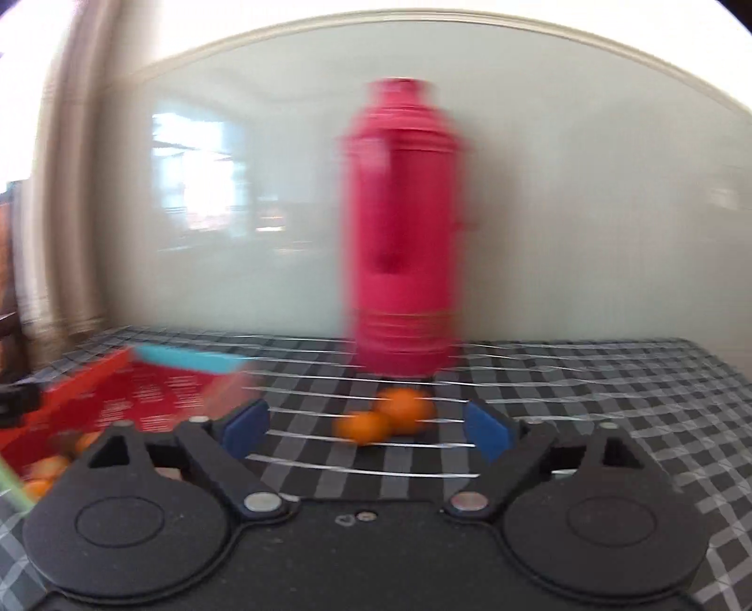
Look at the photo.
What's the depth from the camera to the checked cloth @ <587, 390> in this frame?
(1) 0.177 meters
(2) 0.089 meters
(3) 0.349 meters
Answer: (3)
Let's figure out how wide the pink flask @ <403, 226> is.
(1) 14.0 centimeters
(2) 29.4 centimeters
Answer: (1)
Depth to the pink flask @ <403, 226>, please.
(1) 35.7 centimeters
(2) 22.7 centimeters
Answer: (1)
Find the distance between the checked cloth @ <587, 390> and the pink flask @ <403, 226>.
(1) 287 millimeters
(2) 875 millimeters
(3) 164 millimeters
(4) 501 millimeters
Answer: (1)
